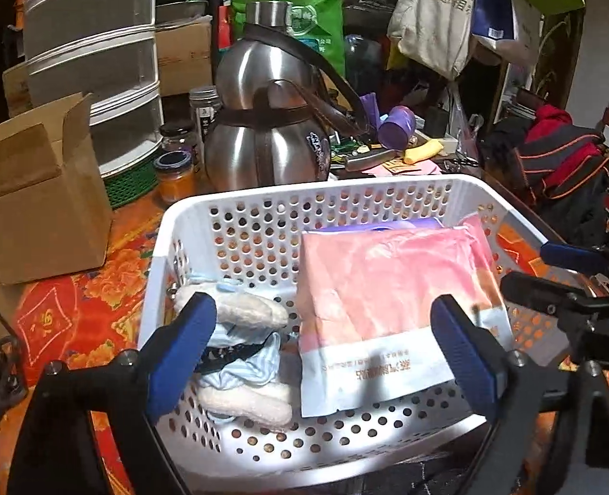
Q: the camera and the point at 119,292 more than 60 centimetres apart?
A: no
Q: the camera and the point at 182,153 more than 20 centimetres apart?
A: yes
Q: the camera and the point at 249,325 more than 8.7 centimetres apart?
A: yes
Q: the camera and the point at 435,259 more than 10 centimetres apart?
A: yes
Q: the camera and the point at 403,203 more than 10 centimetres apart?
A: yes
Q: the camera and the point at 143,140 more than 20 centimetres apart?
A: yes
